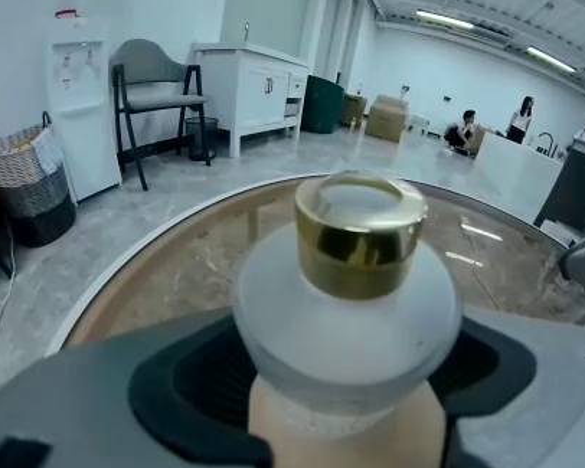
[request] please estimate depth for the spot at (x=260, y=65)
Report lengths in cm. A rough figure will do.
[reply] 128 cm
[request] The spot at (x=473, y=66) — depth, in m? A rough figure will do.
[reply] 2.94 m
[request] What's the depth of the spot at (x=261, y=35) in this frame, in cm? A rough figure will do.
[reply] 178 cm
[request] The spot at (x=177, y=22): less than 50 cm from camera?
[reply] no
